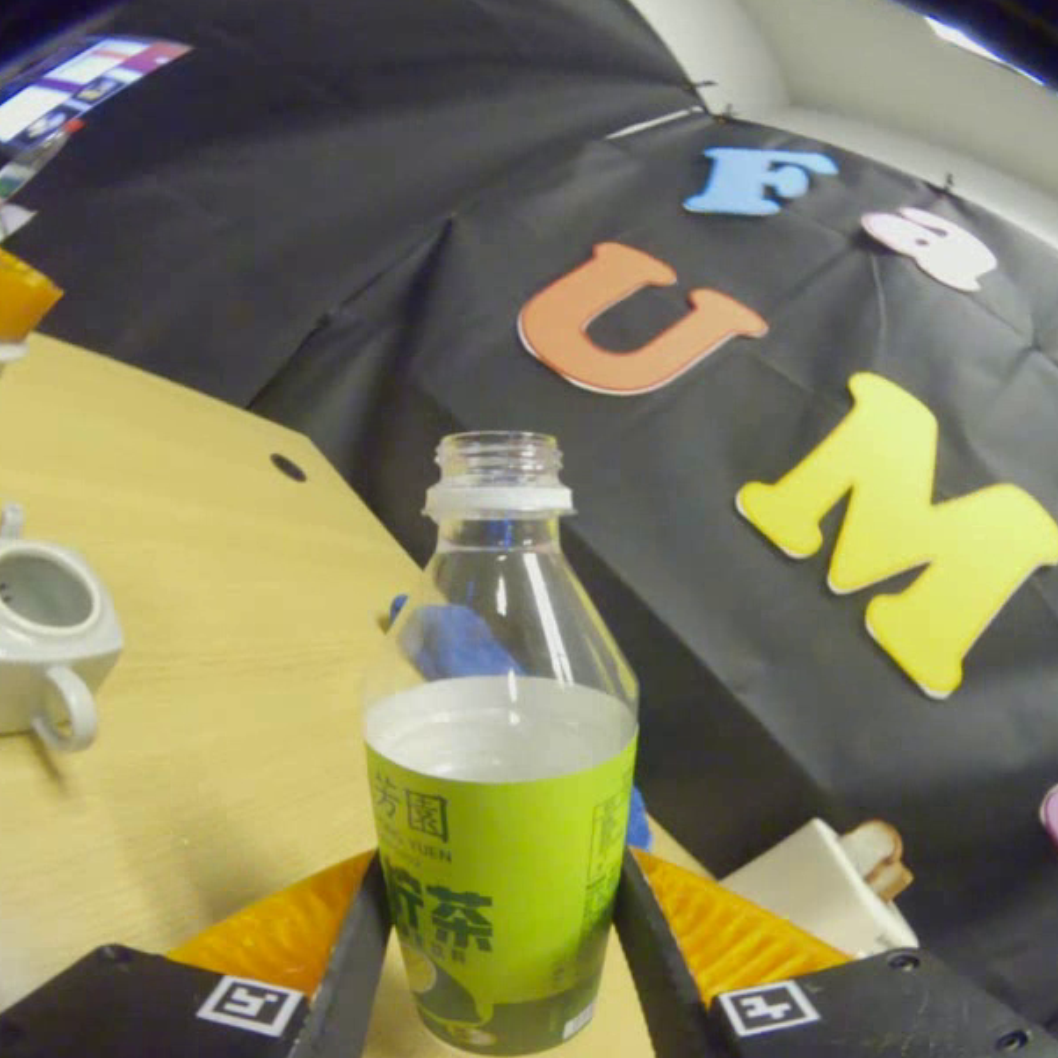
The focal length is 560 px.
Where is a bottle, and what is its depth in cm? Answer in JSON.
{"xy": [503, 695], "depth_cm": 10.5}
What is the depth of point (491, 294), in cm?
78.3
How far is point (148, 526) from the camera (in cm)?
36.3
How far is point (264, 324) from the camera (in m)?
0.76
